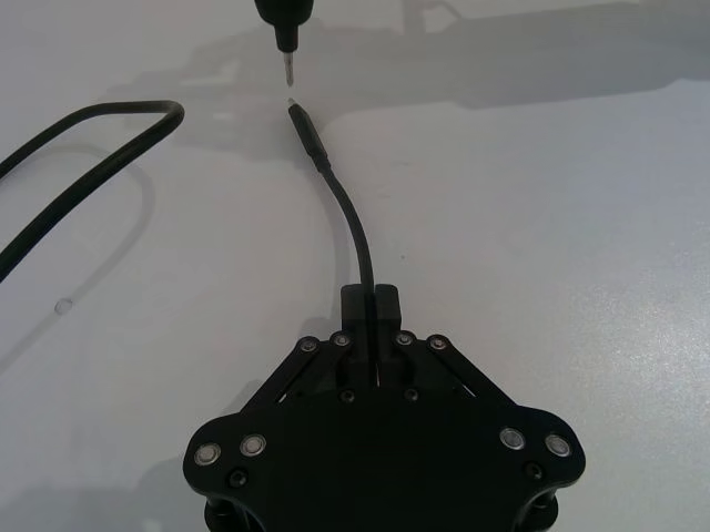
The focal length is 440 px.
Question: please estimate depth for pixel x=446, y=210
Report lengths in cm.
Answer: 22.4 cm

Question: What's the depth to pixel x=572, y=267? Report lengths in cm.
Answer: 21.3 cm

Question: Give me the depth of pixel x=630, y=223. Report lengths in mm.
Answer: 221 mm

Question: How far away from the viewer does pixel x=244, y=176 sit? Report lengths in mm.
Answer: 234 mm

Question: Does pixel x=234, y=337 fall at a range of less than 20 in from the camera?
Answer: yes

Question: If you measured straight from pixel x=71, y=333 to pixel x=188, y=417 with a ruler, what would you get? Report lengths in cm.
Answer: 7.1 cm

